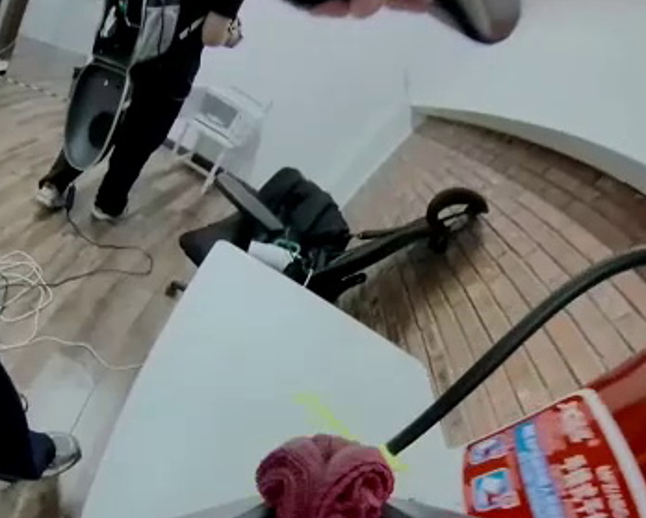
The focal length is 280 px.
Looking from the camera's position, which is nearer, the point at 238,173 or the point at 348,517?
the point at 348,517

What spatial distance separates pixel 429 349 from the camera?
735mm

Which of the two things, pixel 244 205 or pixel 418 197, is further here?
pixel 418 197

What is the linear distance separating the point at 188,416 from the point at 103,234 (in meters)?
1.52

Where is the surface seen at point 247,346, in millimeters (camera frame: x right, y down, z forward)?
(-108, 119, 375)

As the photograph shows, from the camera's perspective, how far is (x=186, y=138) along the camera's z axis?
2.47 meters

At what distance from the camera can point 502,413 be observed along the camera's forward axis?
451mm

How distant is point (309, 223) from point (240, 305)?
785 mm

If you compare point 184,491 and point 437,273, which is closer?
point 184,491

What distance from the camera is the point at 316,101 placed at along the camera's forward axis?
2.27 meters

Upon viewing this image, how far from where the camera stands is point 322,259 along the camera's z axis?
3.526ft

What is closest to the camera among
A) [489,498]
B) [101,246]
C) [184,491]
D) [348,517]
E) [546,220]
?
[348,517]

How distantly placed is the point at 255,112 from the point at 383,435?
2360mm

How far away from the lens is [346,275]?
2.777 ft

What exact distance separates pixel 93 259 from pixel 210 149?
5.397ft

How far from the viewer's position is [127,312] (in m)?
1.07

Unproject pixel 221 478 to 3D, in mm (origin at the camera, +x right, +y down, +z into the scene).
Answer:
(-107, 212, 213)

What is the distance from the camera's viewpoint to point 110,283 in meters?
1.13

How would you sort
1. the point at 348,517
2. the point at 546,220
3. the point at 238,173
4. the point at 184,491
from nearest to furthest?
the point at 348,517, the point at 184,491, the point at 546,220, the point at 238,173

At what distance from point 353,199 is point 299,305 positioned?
6.478 feet

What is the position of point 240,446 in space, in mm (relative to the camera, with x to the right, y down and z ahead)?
(-95, 199, 252)

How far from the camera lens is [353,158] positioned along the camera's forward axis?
2.42 meters

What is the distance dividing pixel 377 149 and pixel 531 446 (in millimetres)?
2505
